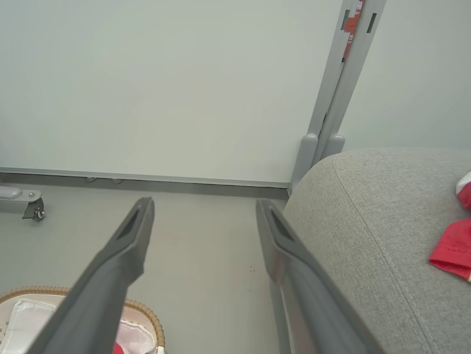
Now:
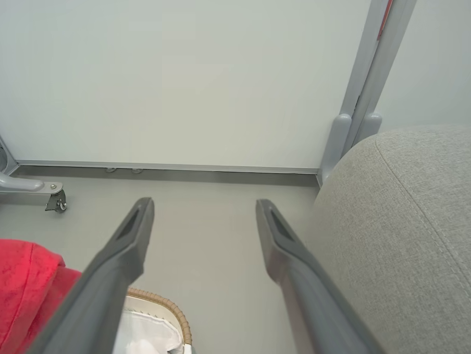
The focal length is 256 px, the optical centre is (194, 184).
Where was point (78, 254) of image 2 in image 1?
[55, 263]
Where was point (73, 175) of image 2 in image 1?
[52, 184]
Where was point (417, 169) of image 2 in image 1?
[363, 187]
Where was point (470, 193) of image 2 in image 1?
[404, 208]
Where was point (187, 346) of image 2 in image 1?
[160, 348]
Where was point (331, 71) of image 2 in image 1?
[299, 95]
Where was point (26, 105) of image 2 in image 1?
[8, 113]
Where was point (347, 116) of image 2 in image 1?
[314, 136]
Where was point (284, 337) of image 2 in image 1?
[254, 341]
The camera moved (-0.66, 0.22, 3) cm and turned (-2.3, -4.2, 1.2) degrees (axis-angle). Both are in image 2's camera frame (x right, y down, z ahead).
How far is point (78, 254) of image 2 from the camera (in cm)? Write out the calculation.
Match in image 1: (55, 263)
Lens distortion: small
Without the rotation = (55, 263) rotated by (2.3, 4.2, -1.2) degrees = (81, 252)
Disparity in x = 81 - 78 = 3 px, too small to triangulate
Depth by eye: about 61.6 cm
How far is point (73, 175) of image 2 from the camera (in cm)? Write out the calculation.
Match in image 1: (52, 184)
Lens distortion: small
Without the rotation = (52, 184) rotated by (2.3, 4.2, -1.2) degrees = (75, 177)
Disparity in x = 75 - 73 = 2 px, too small to triangulate
Depth by eye: about 85.9 cm
